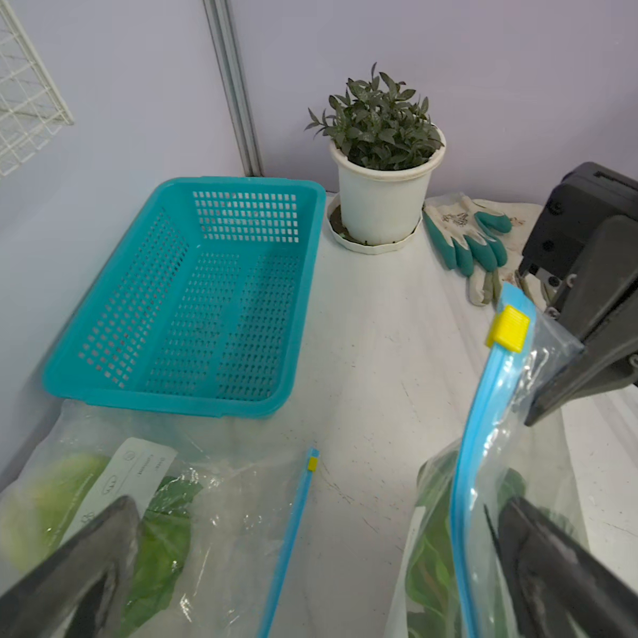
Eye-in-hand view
Tell me the gap between the fingertips and the blue zip strip at <313, 453>. Answer: ~32.2 centimeters.
